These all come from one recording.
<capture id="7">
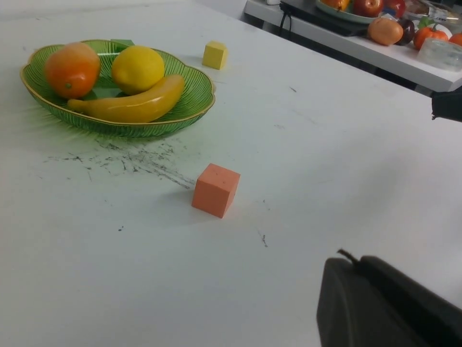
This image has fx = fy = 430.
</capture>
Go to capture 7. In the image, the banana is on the left.
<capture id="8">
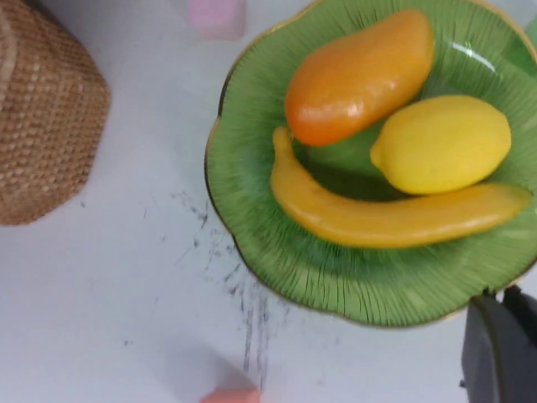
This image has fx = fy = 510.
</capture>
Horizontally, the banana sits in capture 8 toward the right.
